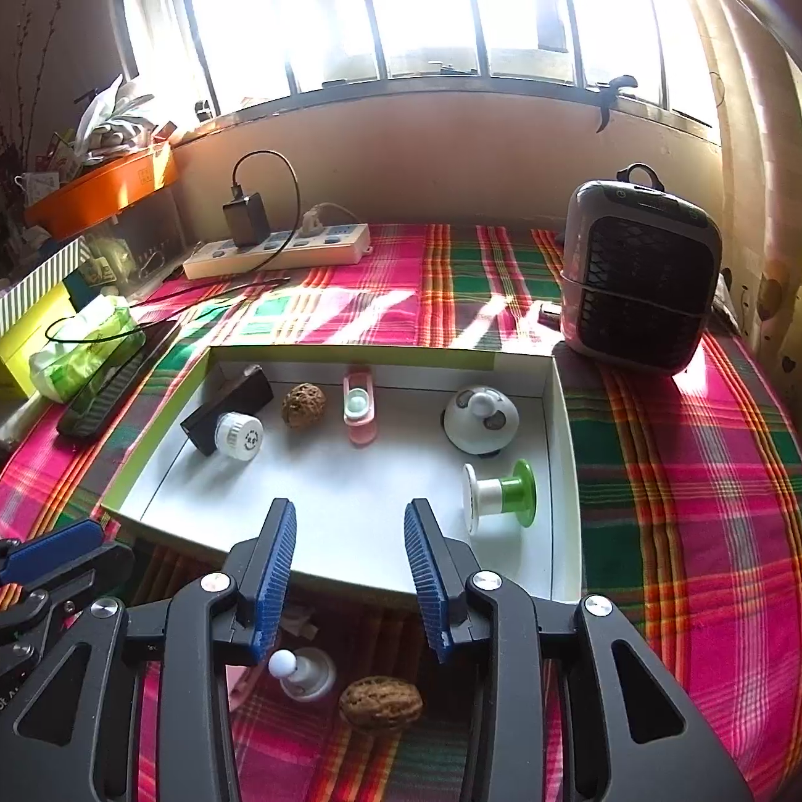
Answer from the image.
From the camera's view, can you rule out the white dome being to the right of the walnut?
no

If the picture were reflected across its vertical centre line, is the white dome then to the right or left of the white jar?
left

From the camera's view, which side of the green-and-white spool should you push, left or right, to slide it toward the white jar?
right

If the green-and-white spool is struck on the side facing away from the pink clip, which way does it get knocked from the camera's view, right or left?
left

